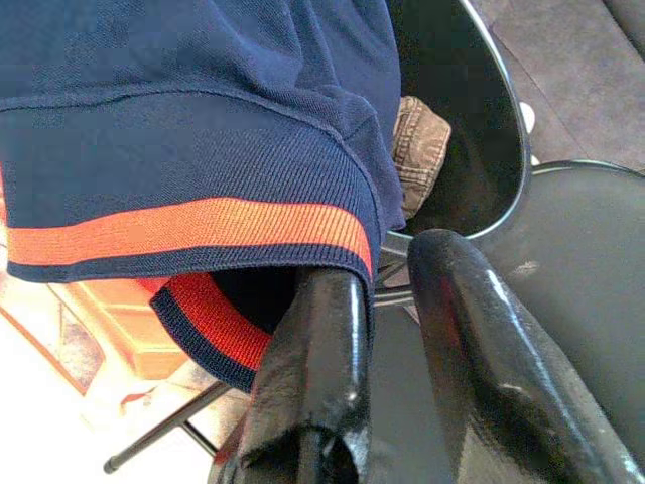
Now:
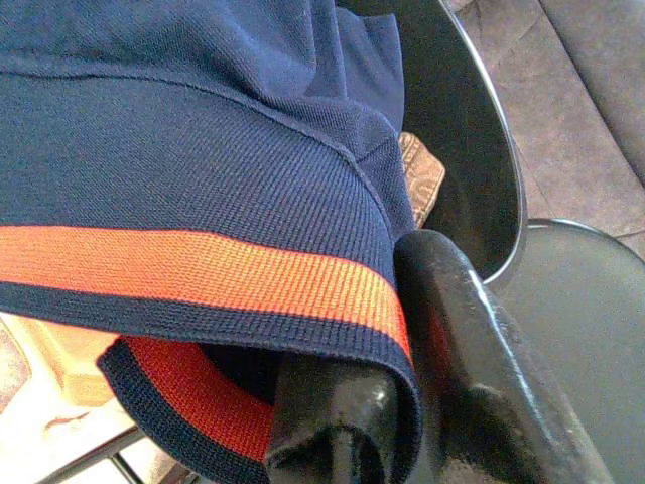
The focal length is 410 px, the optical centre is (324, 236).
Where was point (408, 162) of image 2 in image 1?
[413, 126]
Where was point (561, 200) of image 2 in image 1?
[591, 136]
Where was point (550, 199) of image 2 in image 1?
[578, 137]
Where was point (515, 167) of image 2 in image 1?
[519, 117]
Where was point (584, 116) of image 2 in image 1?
[609, 43]
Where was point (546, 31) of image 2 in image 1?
out of view
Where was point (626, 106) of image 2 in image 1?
out of view
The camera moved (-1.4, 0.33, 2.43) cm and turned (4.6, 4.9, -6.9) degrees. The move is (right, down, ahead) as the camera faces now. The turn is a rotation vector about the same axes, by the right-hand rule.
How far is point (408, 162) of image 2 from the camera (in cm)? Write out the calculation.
In image 1: (413, 126)
Lens distortion: small
Corrected for the turn = (413, 126) rotated by (-4.6, -4.9, 6.9) degrees = (386, 171)
Shift in x = 386 - 408 = -22 px
Pixels from centre = 386 - 324 = 62 px
Depth = (focal length * move right - pixels from centre * move ahead) / shift = (410 * (-1.4) - 62 * 2.43) / (-22) = (-574 - 150.66) / (-22) = -724.66 / (-22) = 32.9 cm
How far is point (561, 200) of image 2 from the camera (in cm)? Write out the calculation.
In image 1: (591, 136)
Lens distortion: small
Corrected for the turn = (591, 136) rotated by (-4.6, -4.9, 6.9) degrees = (548, 203)
Shift in x = 548 - 561 = -13 px
Pixels from centre = 548 - 324 = 224 px
Depth = (focal length * move right - pixels from centre * move ahead) / shift = (410 * (-1.4) - 224 * 2.43) / (-13) = (-574 - 544.32) / (-13) = -1118.32 / (-13) = 86.0 cm
